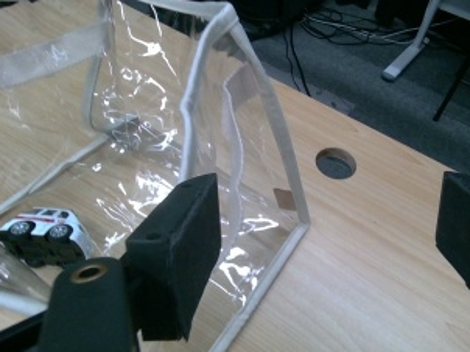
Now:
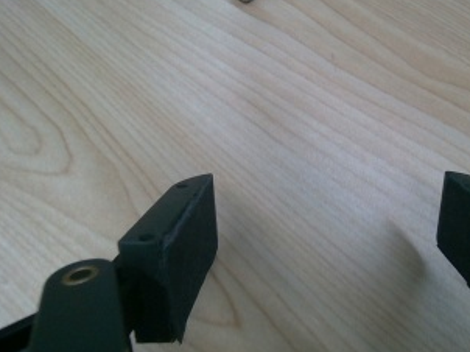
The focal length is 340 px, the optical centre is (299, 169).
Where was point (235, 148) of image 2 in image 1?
out of view
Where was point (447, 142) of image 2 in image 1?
out of view
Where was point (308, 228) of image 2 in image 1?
out of view
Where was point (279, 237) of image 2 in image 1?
out of view
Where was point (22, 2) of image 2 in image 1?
out of view
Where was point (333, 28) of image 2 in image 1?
out of view
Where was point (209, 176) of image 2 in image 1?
on the gripper
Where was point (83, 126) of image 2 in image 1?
out of view
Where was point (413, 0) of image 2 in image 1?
out of view
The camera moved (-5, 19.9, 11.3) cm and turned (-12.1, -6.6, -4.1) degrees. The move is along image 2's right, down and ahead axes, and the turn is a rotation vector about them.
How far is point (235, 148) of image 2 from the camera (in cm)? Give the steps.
Match in image 1: out of view, so can't triangulate
Estimated depth ~ 12.4 cm
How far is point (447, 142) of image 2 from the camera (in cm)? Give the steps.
Match in image 1: out of view, so can't triangulate
Estimated depth ~ 13.2 cm
